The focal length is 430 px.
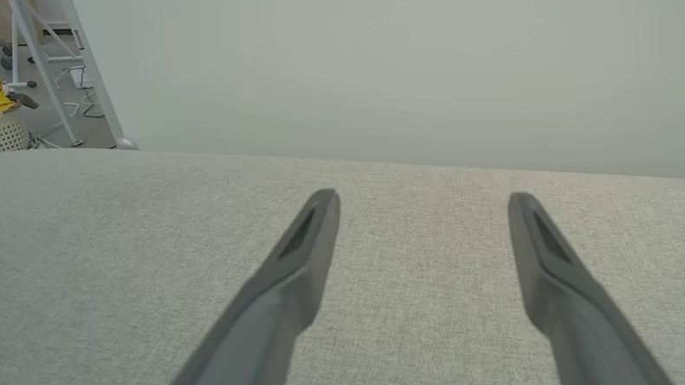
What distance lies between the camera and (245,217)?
41.0 centimetres

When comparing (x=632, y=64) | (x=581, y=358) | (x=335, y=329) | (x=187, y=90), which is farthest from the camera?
(x=187, y=90)

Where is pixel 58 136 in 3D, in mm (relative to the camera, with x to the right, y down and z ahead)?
(-985, -199, 1625)

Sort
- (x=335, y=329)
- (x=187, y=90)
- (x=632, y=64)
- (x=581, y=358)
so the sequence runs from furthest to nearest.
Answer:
(x=187, y=90), (x=632, y=64), (x=335, y=329), (x=581, y=358)

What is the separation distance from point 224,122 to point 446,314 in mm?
629

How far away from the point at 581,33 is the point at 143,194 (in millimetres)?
564

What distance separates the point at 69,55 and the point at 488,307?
295.7 cm

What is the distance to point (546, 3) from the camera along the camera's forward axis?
514 mm

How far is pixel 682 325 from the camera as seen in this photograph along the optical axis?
25.5 centimetres

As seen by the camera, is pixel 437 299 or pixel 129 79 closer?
pixel 437 299

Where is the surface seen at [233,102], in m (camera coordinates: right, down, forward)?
(-0.189, -0.158, 0.779)

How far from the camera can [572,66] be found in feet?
1.794

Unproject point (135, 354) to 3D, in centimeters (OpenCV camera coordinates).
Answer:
(-13.0, 10.2, 29.7)

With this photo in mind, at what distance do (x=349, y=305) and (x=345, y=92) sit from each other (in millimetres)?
454

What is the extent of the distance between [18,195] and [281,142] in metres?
0.385

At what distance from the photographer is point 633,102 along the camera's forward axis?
0.544m

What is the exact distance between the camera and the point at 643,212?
1.185ft

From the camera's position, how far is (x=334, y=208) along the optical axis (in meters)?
0.109

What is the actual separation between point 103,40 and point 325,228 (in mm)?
856

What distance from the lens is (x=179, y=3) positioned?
2.302 feet

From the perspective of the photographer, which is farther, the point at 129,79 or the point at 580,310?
the point at 129,79

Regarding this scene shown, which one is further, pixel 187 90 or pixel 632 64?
pixel 187 90

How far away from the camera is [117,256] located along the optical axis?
1.250ft
